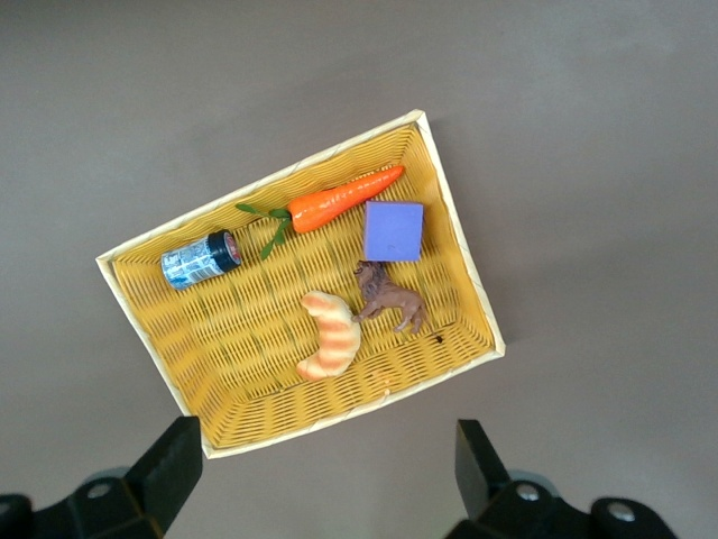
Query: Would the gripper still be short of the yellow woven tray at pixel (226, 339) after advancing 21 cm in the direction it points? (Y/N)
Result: Y
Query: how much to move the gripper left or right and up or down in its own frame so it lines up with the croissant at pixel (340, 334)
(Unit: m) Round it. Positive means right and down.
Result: [-0.01, 0.06]
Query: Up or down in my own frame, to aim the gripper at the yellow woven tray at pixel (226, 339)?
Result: down
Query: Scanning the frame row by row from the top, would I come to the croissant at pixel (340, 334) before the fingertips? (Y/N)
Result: Y
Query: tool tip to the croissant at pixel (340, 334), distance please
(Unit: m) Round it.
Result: 0.36
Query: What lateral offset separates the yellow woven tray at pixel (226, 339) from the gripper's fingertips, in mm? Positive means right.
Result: -161
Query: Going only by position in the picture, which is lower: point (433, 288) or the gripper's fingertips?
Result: the gripper's fingertips
